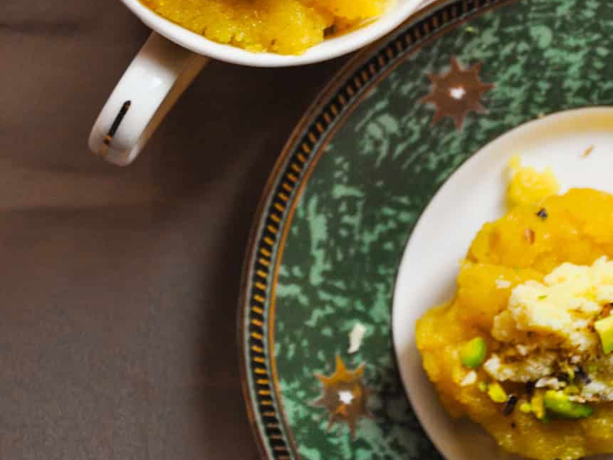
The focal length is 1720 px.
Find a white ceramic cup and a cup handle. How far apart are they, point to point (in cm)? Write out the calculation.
White ceramic cup: pixel (194, 50), depth ~ 35.1 cm
Cup handle: pixel (143, 99), depth ~ 34.6 cm
Difference across the image ~ 1.4 cm
Depth difference = 35.1 - 34.6 = 0.5 cm
Total distance = sqrt(difference across the image**2 + depth difference**2) = sqrt(1.4**2 + 0.5**2) = 1.5 cm
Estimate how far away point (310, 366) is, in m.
0.414
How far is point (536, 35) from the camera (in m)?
0.412
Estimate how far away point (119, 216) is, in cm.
43.2
